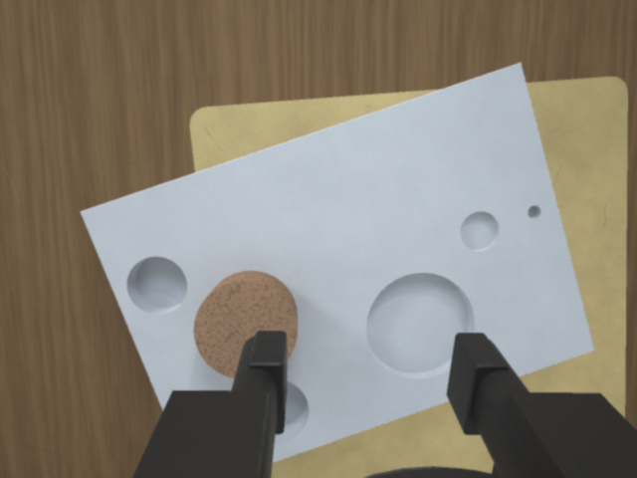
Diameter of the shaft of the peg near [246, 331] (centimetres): 4.4 centimeters
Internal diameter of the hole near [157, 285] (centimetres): 2.7 centimeters
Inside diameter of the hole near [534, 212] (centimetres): 0.6 centimeters
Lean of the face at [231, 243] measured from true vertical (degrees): 90°
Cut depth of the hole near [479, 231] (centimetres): 0.3 centimeters
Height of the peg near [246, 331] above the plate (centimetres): 2.1 centimeters
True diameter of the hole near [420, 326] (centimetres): 5.3 centimeters
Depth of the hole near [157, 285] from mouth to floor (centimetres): 1.1 centimeters
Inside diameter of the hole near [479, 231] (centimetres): 1.9 centimeters
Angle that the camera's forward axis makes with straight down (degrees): 8°
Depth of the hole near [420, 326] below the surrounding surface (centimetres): 0.7 centimeters
